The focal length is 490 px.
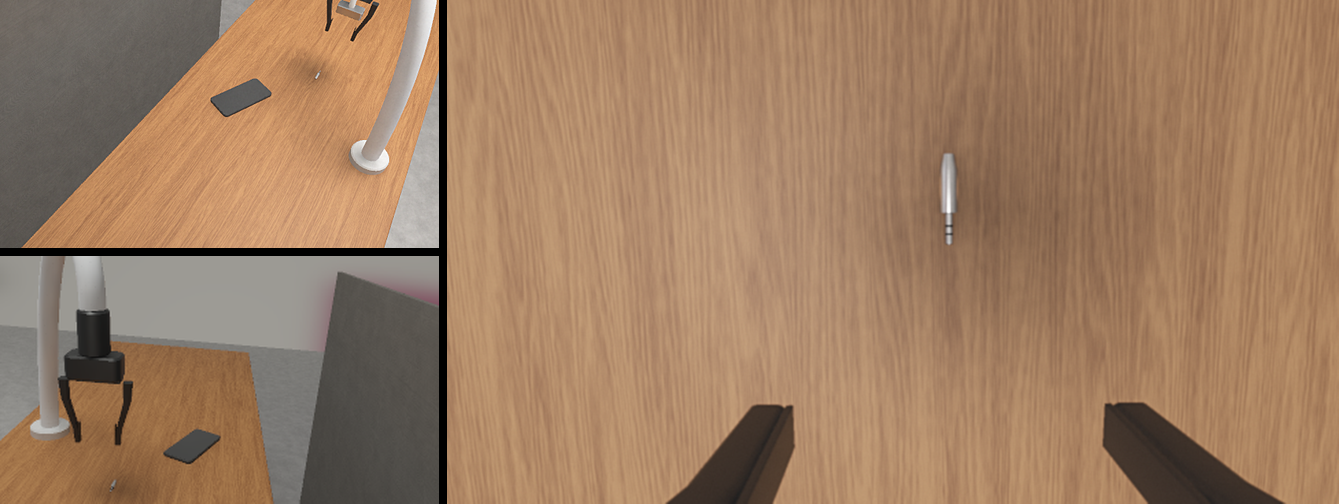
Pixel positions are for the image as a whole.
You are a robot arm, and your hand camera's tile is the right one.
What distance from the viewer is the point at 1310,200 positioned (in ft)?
0.710

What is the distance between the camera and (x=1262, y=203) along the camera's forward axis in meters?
0.216

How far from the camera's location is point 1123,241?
218 millimetres

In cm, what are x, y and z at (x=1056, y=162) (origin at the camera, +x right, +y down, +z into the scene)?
(7.0, -3.9, 21.3)

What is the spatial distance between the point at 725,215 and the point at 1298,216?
9.93 inches

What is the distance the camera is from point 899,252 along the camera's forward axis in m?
0.218

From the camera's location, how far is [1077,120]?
0.211 meters

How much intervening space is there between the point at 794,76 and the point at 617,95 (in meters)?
0.075

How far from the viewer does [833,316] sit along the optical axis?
0.221 metres

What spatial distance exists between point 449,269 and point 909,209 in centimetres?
20.4

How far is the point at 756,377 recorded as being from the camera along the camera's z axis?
8.81 inches

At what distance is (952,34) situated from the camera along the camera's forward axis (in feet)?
0.678

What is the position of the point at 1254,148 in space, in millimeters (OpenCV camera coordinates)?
(157, -45, 213)

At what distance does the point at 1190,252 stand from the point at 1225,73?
0.077 meters

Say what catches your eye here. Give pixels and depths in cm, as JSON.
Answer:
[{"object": "plug", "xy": [947, 193], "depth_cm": 20.7}]
